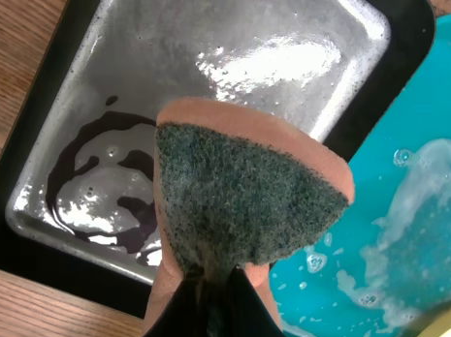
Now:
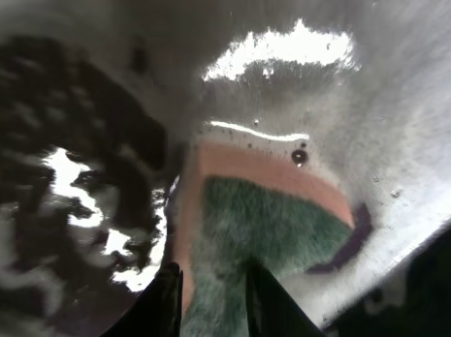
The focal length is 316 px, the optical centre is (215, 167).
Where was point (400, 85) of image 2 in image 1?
[260, 93]
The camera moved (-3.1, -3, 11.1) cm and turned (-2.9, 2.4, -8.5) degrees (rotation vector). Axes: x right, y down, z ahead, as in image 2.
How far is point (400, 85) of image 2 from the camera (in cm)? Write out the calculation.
Match in image 1: (260, 93)
Lens distortion: small
With the camera's turn undone = (260, 93) rotated by (2.9, -2.4, 8.5) degrees = (259, 83)
Disparity in x = 259 - 400 = -141 px
Pixels from centre = 259 - 215 = 44 px
Depth = (focal length * move right - pixels from centre * move ahead) / disparity = (316 * (-3.1) - 44 * 11.1) / (-141) = (-979.6 - 488.4) / (-141) = -1468 / (-141) = 10.4 cm
